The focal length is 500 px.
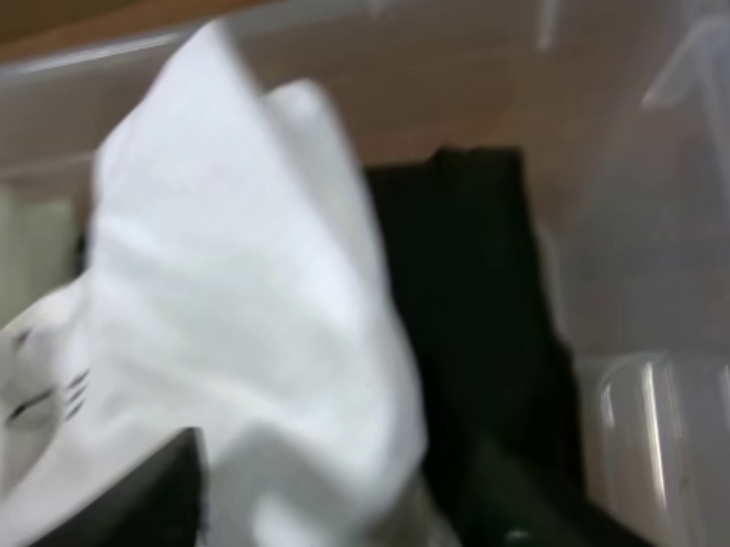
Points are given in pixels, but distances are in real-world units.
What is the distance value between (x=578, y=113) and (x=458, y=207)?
0.454 feet

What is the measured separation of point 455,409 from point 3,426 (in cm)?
12.8

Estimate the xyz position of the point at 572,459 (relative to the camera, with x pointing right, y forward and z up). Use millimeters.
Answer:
(54, 130, -49)

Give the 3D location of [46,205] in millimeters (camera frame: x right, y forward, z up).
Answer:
(-132, 199, 28)

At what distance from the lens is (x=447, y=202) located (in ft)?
0.495

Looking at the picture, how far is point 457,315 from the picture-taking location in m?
0.138

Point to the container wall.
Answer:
(662, 228)

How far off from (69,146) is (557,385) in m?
0.181

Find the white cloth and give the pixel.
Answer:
(251, 289)

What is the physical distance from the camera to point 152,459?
0.076 metres

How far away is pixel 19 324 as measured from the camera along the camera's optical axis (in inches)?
6.08

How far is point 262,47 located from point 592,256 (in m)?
0.226

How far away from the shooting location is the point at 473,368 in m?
0.132

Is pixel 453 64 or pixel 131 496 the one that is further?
pixel 453 64

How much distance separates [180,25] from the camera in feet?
1.059

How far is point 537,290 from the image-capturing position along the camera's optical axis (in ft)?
0.461

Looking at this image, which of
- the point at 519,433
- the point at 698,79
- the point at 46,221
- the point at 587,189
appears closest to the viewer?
the point at 698,79

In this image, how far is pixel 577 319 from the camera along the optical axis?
22.1cm

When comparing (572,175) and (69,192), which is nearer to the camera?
(69,192)
